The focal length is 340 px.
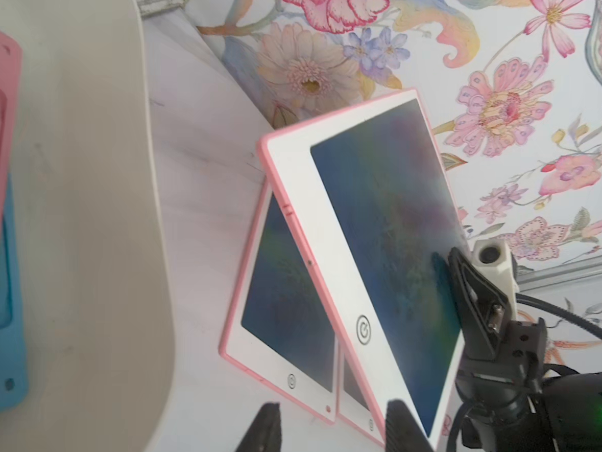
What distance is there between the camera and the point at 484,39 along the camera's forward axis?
39.5cm

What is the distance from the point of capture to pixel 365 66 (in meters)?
0.435

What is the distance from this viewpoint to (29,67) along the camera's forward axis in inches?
8.29

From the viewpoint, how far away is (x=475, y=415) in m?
0.272

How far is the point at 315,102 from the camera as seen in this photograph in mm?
481

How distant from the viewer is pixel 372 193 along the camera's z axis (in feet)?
0.633

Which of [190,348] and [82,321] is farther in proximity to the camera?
[190,348]

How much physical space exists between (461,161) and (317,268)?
1.581 ft

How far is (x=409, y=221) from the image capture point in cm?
22.5

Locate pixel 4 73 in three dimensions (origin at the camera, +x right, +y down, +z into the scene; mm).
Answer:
(-145, -71, 187)

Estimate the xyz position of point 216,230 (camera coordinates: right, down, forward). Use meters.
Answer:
(-0.073, 0.004, 0.317)

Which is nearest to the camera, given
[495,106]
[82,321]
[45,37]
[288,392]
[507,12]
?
[82,321]

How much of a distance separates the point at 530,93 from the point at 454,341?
0.382m

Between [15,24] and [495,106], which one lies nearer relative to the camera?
[15,24]

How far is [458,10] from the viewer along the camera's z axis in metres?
0.376

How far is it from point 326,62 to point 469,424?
405 mm

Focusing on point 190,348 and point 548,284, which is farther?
point 548,284

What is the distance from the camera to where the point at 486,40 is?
0.396 meters

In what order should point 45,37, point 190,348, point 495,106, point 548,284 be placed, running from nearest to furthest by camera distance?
1. point 45,37
2. point 190,348
3. point 495,106
4. point 548,284

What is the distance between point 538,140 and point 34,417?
2.037 feet

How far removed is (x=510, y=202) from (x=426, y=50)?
338mm

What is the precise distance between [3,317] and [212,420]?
0.484ft

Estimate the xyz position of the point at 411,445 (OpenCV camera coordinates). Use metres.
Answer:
(0.025, 0.045, 0.074)
